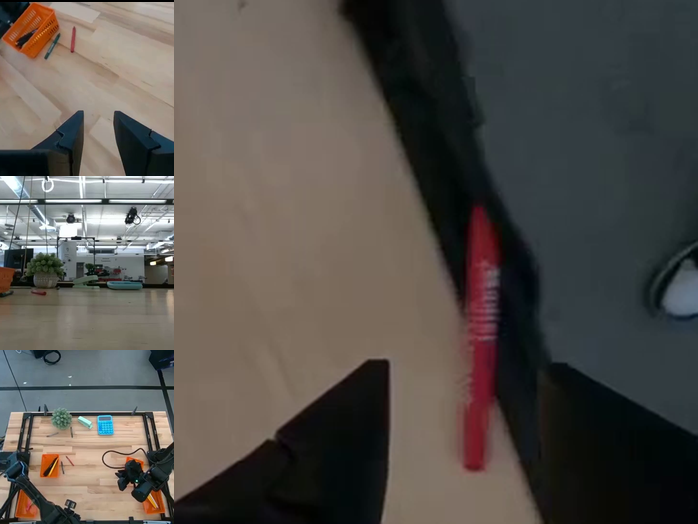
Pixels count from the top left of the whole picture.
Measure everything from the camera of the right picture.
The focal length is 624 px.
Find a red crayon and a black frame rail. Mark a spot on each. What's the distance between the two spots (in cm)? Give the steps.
Red crayon: pixel (476, 331), depth ~ 19.6 cm
Black frame rail: pixel (434, 112), depth ~ 18.6 cm
Offset in the image plane ~ 6.8 cm
Depth offset = 19.6 - 18.6 = 1.0 cm
Straight-line distance = sqrt(offset in the image plane**2 + depth offset**2) = sqrt(6.8**2 + 1.0**2) = 6.9 cm
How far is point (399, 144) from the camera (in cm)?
19.0
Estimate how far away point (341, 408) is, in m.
0.086
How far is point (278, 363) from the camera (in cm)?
19.5
